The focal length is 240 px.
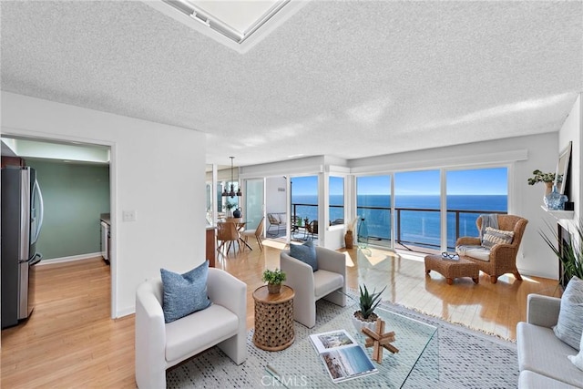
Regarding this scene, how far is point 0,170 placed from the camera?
99.2 inches

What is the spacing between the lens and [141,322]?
5.48 feet

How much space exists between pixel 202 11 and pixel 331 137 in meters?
2.92

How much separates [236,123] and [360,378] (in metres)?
2.98

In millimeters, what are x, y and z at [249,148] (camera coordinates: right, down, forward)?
(-870, -954, 4898)

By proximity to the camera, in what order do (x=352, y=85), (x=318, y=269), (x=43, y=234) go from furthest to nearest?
(x=43, y=234) > (x=318, y=269) > (x=352, y=85)

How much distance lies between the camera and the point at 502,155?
4.13 metres

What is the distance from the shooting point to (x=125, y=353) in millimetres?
2141

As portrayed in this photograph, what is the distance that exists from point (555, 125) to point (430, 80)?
2.87 metres

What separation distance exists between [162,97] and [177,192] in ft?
4.56

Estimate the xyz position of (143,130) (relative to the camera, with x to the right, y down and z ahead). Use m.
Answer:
(-1.90, -0.82, 3.06)

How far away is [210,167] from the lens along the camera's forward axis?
7953mm

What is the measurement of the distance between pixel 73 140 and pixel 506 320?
202 inches

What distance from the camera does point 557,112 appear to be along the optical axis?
283 centimetres

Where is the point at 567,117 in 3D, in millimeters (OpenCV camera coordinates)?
(3461, -961, 2996)

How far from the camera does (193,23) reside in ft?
4.42

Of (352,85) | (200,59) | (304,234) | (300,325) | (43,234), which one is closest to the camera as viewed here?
(200,59)

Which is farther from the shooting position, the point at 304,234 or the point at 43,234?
the point at 304,234

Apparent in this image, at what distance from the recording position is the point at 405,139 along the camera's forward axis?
13.5 ft

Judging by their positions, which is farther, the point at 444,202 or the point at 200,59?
the point at 444,202

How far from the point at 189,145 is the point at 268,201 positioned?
4548 mm

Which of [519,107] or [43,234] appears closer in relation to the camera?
[519,107]

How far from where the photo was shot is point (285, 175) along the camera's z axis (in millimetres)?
6730
